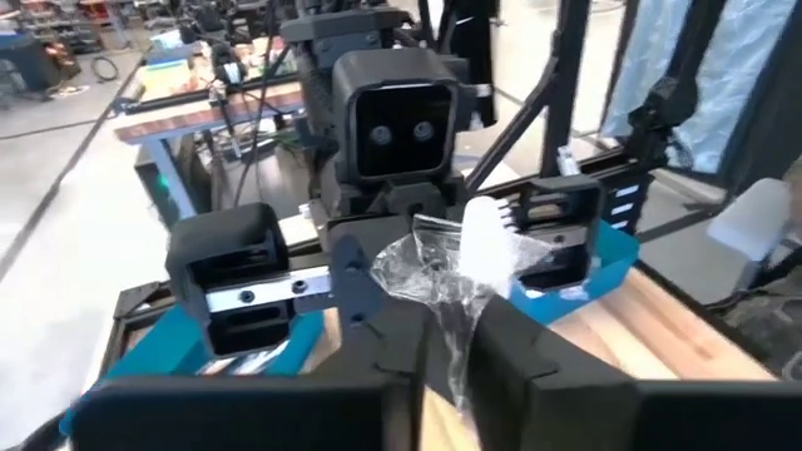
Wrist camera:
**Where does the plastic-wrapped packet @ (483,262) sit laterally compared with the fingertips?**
right by 10 millimetres

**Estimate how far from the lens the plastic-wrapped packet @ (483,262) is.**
102 millimetres

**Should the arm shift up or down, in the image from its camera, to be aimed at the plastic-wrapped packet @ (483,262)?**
up

